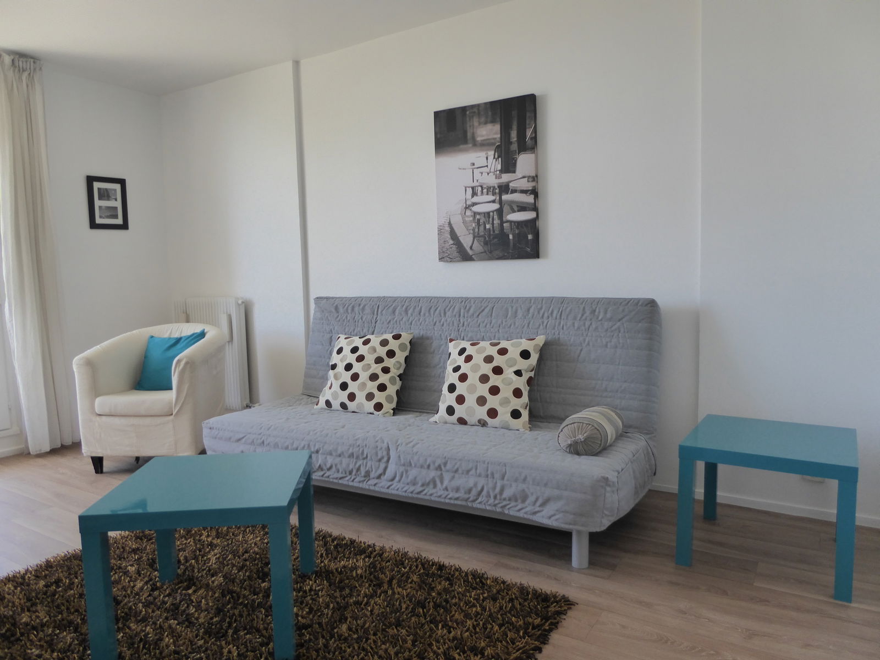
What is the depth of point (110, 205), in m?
4.50
